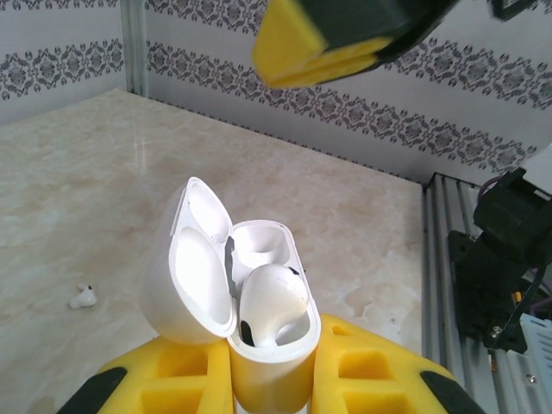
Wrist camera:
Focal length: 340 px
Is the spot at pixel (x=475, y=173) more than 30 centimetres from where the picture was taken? yep
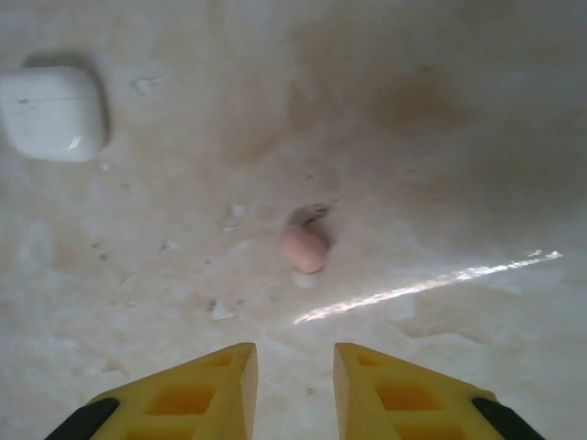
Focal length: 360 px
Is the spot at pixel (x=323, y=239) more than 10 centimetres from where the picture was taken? yep
